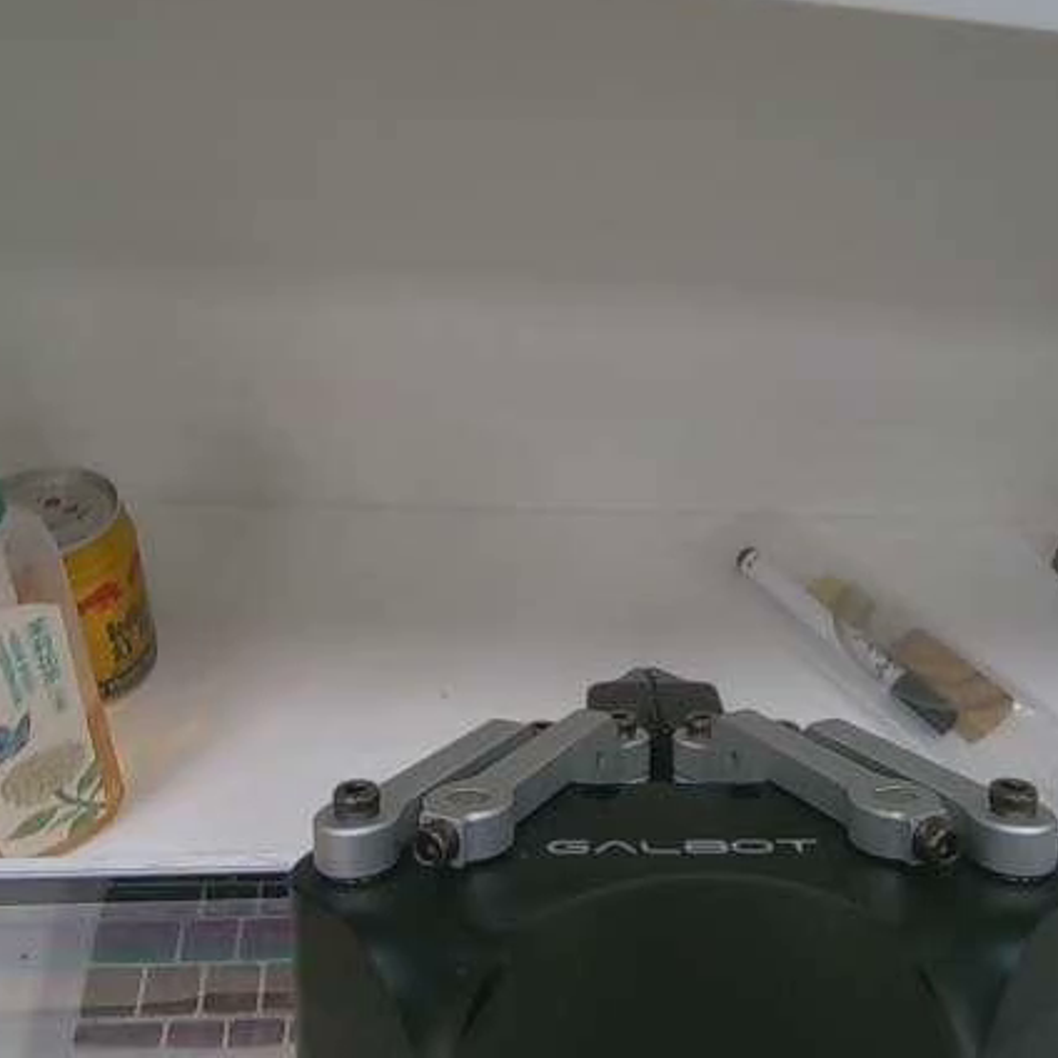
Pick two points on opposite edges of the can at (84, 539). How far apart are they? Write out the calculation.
Physical span: about 9.4 cm
Edge pixels: (51, 468), (146, 669)
Span in pixels = sqrt((146 - 51)^2 + (669 - 468)^2) = 222 px
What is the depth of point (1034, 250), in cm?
49.0
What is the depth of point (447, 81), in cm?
41.7
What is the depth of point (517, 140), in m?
0.43
